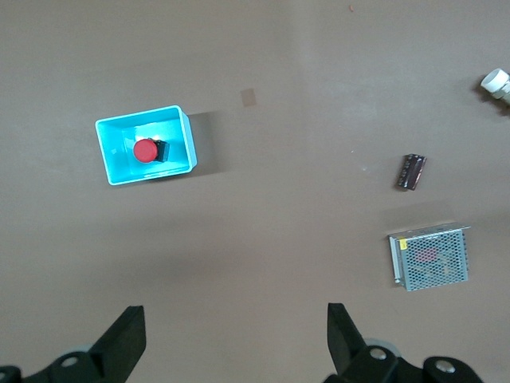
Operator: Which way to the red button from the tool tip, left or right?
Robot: Pretty sure it's left.
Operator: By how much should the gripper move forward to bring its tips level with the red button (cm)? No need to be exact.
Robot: Looks like 34 cm.
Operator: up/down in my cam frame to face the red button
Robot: That's a move up.
